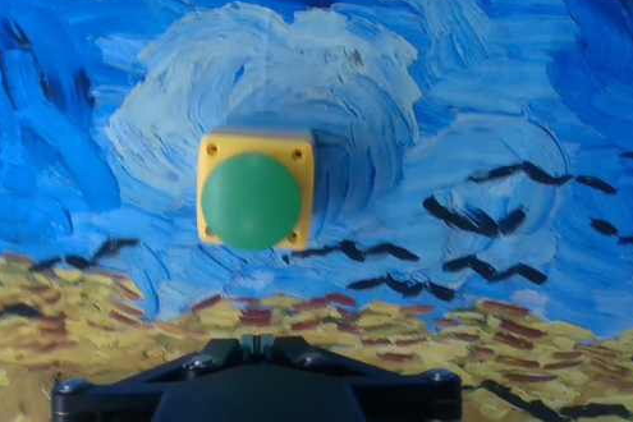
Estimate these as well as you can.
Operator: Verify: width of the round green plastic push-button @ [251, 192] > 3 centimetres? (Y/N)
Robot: Y
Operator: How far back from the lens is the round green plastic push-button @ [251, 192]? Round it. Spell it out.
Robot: thirty-four centimetres
